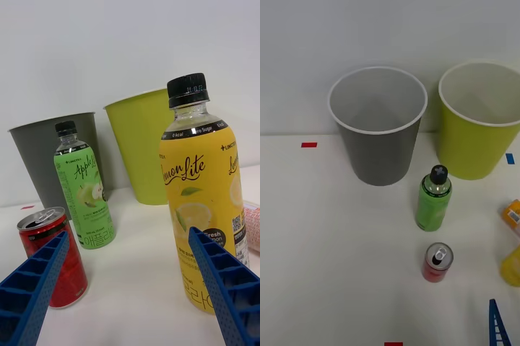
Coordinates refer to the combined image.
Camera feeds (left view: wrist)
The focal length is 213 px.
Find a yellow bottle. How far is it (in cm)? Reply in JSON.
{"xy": [202, 184], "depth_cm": 15.8}
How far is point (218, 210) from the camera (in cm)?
16.2
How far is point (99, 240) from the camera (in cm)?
34.4
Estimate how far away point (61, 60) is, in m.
0.55
